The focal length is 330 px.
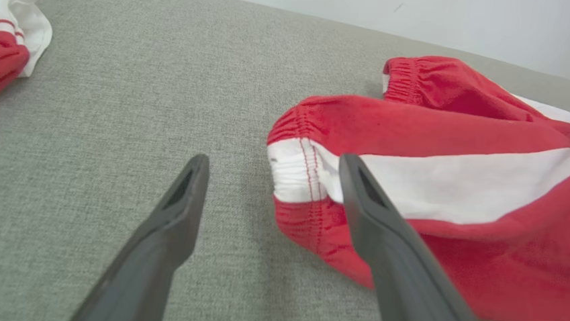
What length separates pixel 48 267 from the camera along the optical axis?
113mm

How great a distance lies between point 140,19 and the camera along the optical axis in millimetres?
236

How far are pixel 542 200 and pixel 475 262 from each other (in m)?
0.041

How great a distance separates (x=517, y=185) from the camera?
0.159 metres

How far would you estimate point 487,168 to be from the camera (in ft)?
0.529

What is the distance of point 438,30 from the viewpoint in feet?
1.914

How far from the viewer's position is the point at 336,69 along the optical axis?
260 millimetres

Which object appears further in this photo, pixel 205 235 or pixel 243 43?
pixel 243 43

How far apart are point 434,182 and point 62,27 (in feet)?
0.796

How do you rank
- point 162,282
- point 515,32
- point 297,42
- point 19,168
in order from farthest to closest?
point 515,32, point 297,42, point 19,168, point 162,282

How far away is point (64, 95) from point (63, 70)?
23 mm

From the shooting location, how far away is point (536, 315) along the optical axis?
0.158 metres

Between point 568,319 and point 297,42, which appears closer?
point 568,319

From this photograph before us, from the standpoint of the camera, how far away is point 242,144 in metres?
0.173

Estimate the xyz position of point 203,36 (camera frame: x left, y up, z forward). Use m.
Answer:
(0.063, 0.094, 0.241)

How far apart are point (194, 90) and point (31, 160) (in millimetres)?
89

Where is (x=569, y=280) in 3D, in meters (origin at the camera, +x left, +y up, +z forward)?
(-0.143, -0.061, 0.171)

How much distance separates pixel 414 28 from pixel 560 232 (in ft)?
1.637

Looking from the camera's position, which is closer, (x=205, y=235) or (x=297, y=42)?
(x=205, y=235)

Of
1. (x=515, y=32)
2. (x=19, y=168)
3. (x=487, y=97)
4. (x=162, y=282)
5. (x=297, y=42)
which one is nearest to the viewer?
(x=162, y=282)

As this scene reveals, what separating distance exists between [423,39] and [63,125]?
604 millimetres

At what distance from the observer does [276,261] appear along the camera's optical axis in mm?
139

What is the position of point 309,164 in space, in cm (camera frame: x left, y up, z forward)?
(-0.9, -0.2, 12.5)
